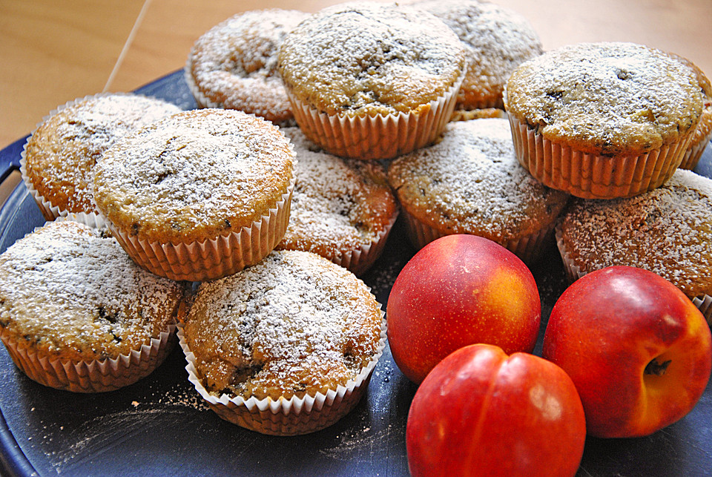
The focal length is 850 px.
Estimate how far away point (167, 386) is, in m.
0.32
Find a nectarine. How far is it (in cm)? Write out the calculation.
Position in the image: (460, 303)
Edge pixels: (388, 328), (533, 277)
Size in pixels = sqrt((533 - 388)^2 + (328 - 277)^2) = 154 px
Actual size ≈ 5.2 cm
Distance from the camera = focal length * actual size / size in pixels = 850 * 5.2 / 154 = 28.7 cm
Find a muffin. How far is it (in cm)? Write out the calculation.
Position in the image: (284, 343)
Edge pixels: (188, 364), (382, 321)
Size in pixels = sqrt((382 - 188)^2 + (364 - 321)^2) = 199 px
Actual size ≈ 6.9 cm
Distance from the camera = focal length * actual size / size in pixels = 850 * 6.9 / 199 = 29.5 cm
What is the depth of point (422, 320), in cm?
28.7
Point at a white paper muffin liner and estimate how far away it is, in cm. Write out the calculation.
Position in the image: (291, 407)
Edge pixels: (208, 404), (360, 397)
Size in pixels = sqrt((360 - 208)^2 + (404 - 397)^2) = 152 px
Actual size ≈ 5.2 cm
Distance from the camera = focal length * actual size / size in pixels = 850 * 5.2 / 152 = 29.1 cm
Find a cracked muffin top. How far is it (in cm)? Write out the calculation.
Position in the image: (193, 176)
Edge pixels: (94, 196), (293, 155)
Size in pixels = sqrt((293 - 94)^2 + (196 - 155)^2) = 203 px
Actual size ≈ 7.2 cm
Distance from the camera = focal length * actual size / size in pixels = 850 * 7.2 / 203 = 30.1 cm
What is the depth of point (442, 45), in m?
0.36
